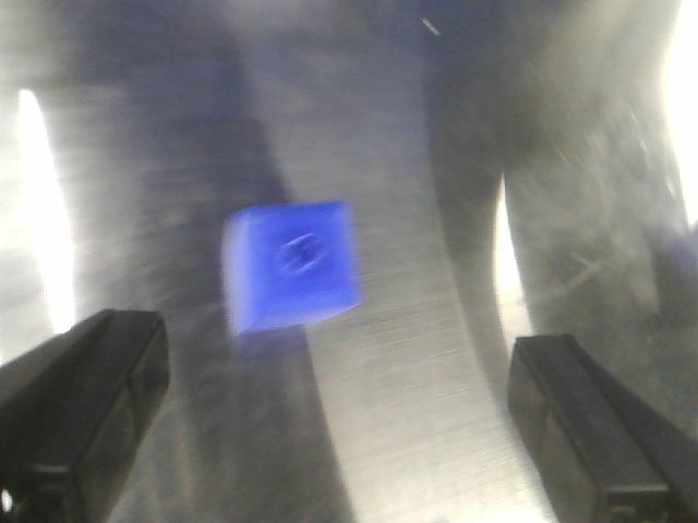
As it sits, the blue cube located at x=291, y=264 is 66 millimeters tall.
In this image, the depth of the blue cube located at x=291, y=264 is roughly 202 millimeters.
